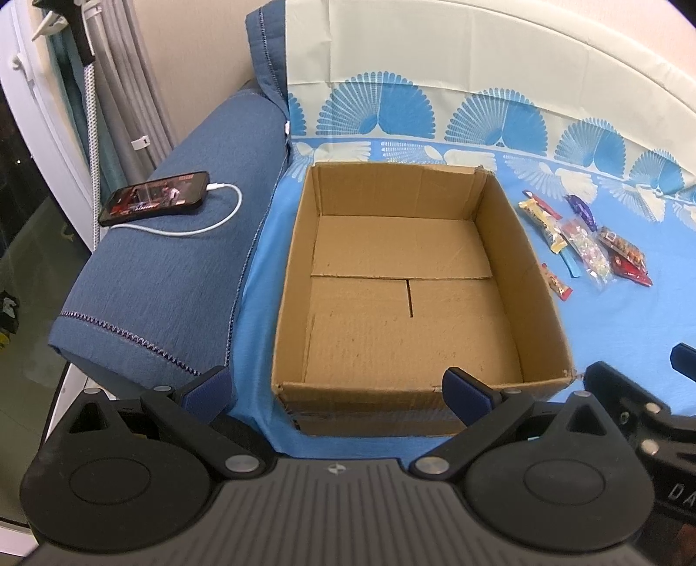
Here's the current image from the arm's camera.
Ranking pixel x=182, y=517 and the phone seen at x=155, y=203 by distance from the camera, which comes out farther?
phone seen at x=155, y=203

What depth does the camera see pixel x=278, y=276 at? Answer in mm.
494

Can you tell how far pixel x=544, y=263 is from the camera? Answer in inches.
18.7

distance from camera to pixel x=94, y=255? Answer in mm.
321

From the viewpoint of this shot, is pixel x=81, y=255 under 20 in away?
No

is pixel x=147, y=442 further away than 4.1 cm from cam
Yes

